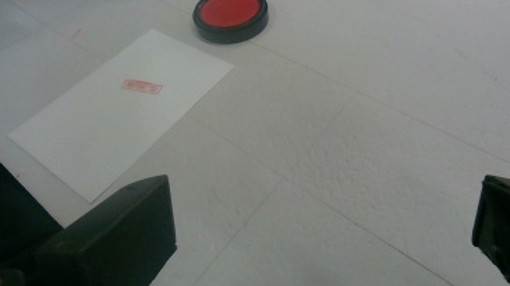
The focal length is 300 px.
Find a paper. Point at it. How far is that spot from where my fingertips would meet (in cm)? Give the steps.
Where the fingertips would meet: at (318, 184), depth ~ 11.2 cm
Paper: at (89, 136), depth ~ 22.4 cm
Forward = object depth - fingertip depth = 22.4 - 11.2 = 11.2 cm
Right of the fingertips ~ -16.2 cm
Down from the fingertips ~ -2.9 cm
Straight-line distance = sqrt(forward**2 + right**2 + down**2) = sqrt(11.2**2 + (-16.2)**2 + (-2.9)**2) = 19.9 cm
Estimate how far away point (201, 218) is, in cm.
18.7
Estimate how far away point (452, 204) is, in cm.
18.3
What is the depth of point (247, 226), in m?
0.183
